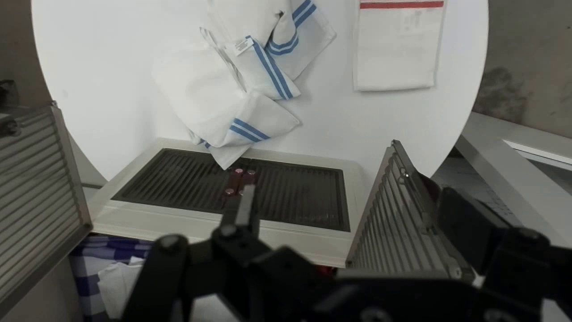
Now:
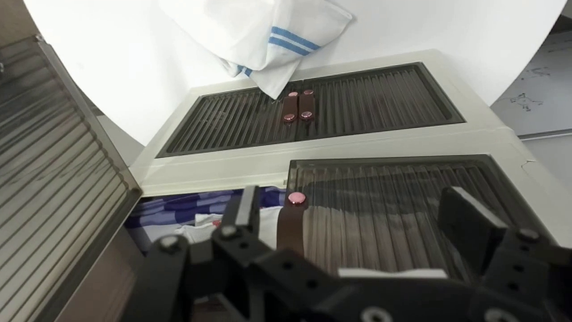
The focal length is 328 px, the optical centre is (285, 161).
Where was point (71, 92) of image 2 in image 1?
[63, 144]
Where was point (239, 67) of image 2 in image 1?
[201, 140]
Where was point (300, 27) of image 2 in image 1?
[257, 122]
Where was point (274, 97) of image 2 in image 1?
[224, 168]
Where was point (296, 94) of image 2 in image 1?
[242, 171]
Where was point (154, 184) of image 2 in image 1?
[104, 223]
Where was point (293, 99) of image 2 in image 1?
[237, 176]
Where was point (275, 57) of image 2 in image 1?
[231, 140]
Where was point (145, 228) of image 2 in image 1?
[85, 258]
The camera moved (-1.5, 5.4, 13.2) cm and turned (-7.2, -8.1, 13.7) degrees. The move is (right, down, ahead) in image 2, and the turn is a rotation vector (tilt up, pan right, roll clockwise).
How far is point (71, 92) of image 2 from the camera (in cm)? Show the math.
Same point in image 1: (63, 144)
Lens distortion: small
Corrected for the turn = (63, 144) rotated by (7.2, 8.1, -13.7) degrees = (121, 150)
Disparity in y = 150 − 92 = 58 px
Pixels from centre = 150 − 161 = -11 px
Depth = (focal length × move down − pixels from centre × move ahead) ÷ disparity = (328 × 5.4 − (-11) × 13.2) ÷ 58 = (1771.2 − (-145.2)) ÷ 58 = 1916.4 ÷ 58 = 33.0 cm
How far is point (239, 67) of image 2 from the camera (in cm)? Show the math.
Same point in image 1: (201, 140)
Lens distortion: small
Corrected for the turn = (201, 140) rotated by (7.2, 8.1, -13.7) degrees = (241, 114)
Disparity in y = 114 − 67 = 47 px
Pixels from centre = 114 − 161 = -47 px
Depth = (focal length × move down − pixels from centre × move ahead) ÷ disparity = (328 × 5.4 − (-47) × 13.2) ÷ 47 = (1771.2 − (-620.4)) ÷ 47 = 2391.6 ÷ 47 = 50.9 cm
